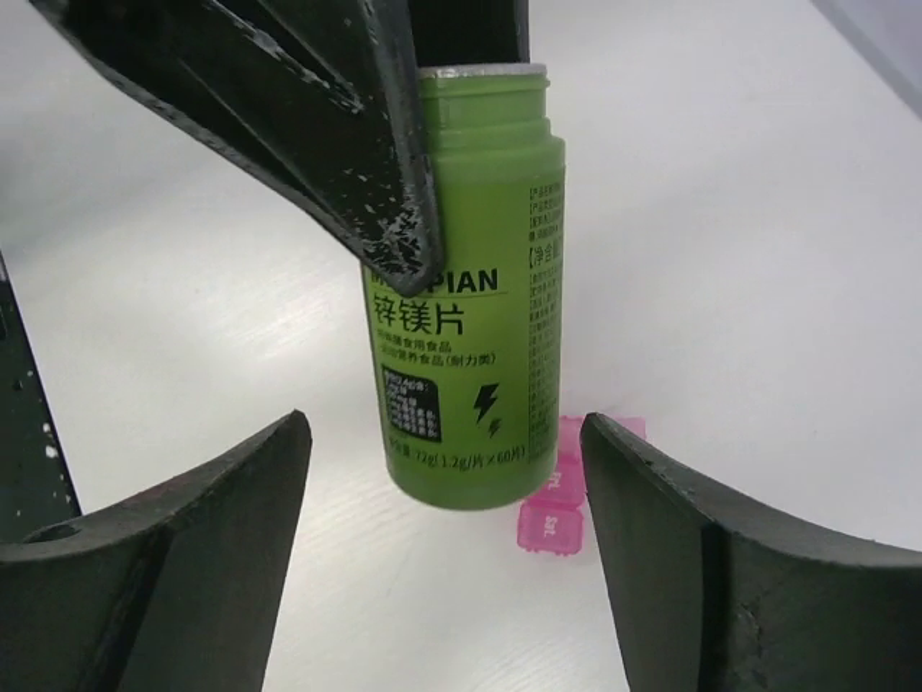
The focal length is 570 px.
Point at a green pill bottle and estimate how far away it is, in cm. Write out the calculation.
Pixel: (466, 352)
Edges: (458, 507), (467, 65)
Size in pixels = sqrt((467 - 458)^2 + (507 - 65)^2) = 442 px
True size: about 10.0 cm
Distance from the camera = focal length * true size / size in pixels = 570 * 10.0 / 442 = 12.9 cm
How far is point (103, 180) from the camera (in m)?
0.456
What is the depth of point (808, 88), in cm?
46.5
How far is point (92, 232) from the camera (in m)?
0.442
